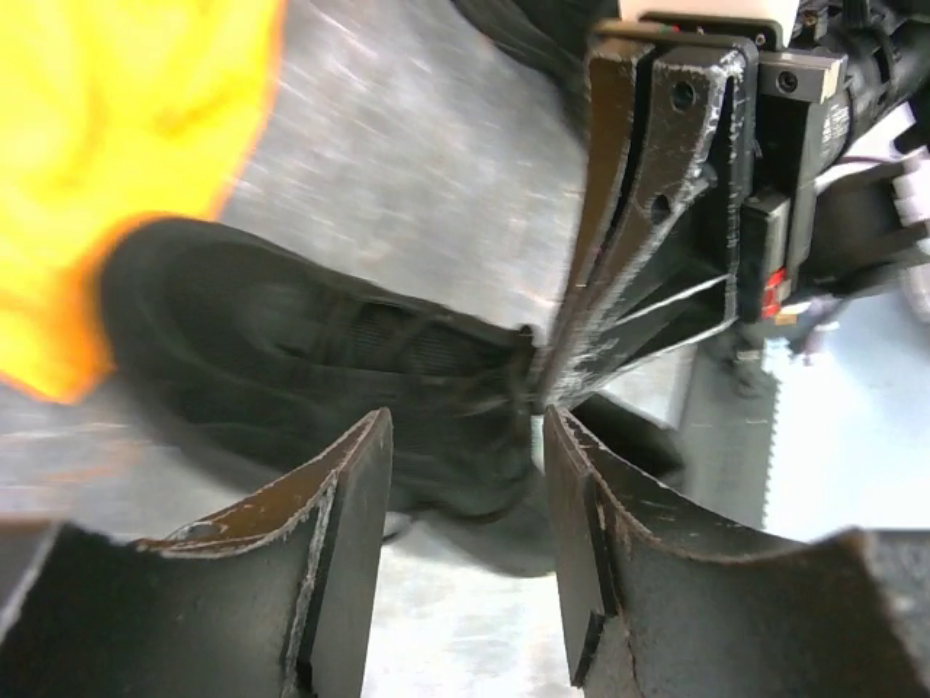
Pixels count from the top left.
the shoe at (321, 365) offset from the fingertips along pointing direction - 2.2 in
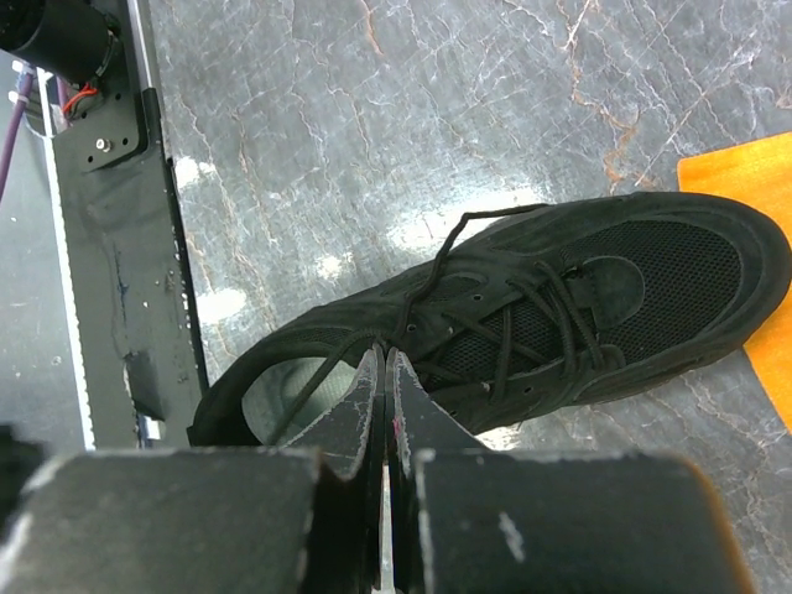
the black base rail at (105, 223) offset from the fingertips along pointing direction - 8.9 in
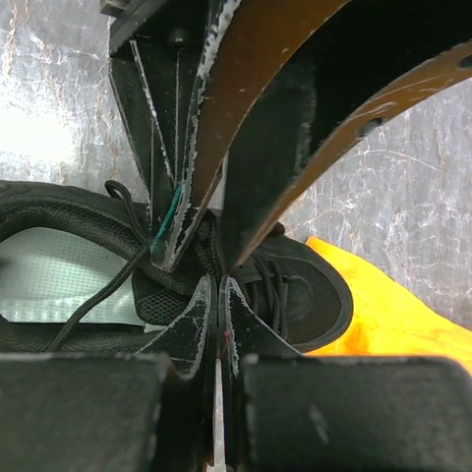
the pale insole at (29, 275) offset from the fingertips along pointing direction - 1.3 in
